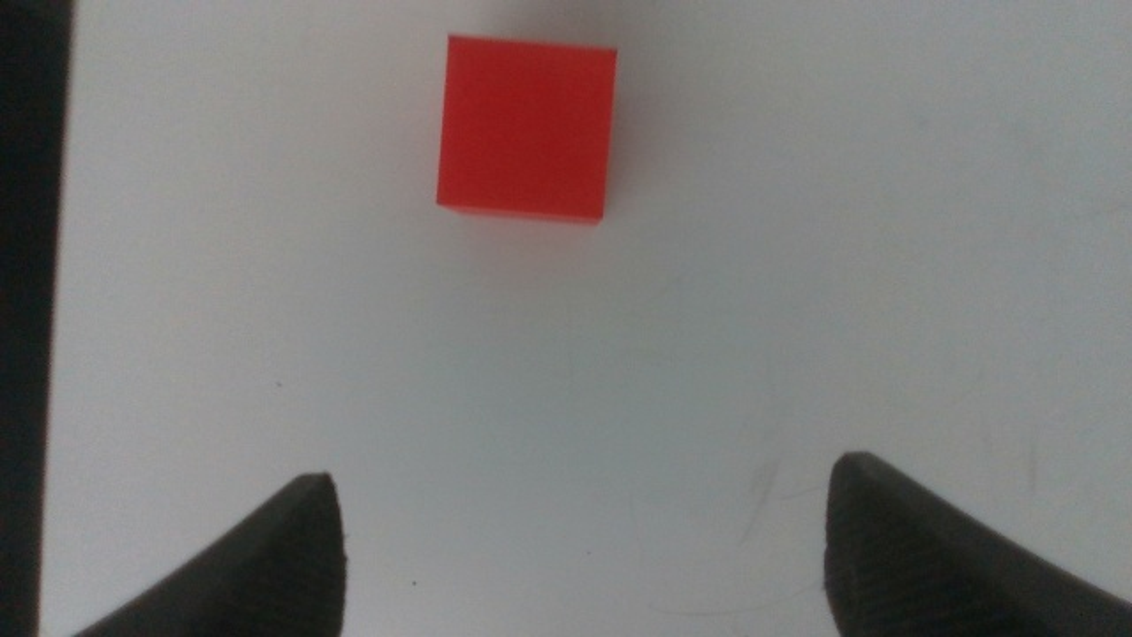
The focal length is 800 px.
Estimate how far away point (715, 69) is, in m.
0.286
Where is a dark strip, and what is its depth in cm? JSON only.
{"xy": [27, 319], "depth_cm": 28.4}
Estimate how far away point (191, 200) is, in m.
0.282
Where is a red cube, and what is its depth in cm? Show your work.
Location: (527, 122)
Endpoints: (519, 214), (533, 43)
Apparent size = sqrt((533 - 519)^2 + (214 - 43)^2) = 172 px
Physical size: about 4.8 cm
Depth = focal length * physical size / apparent size = 800 * 4.8 / 172 = 22.3 cm
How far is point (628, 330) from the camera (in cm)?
28.9
